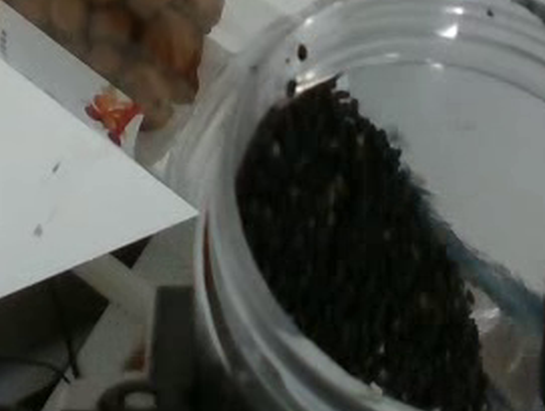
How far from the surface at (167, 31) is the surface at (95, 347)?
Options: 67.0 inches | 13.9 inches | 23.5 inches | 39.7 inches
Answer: 39.7 inches
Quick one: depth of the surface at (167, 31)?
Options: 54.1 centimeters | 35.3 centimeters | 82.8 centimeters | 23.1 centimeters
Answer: 35.3 centimeters
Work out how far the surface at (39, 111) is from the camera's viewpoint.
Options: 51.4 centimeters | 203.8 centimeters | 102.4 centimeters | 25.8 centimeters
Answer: 51.4 centimeters
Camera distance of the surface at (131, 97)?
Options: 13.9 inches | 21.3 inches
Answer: 13.9 inches
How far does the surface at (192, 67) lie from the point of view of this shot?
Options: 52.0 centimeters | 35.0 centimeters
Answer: 35.0 centimeters
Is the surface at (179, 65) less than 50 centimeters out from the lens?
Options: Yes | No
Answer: Yes
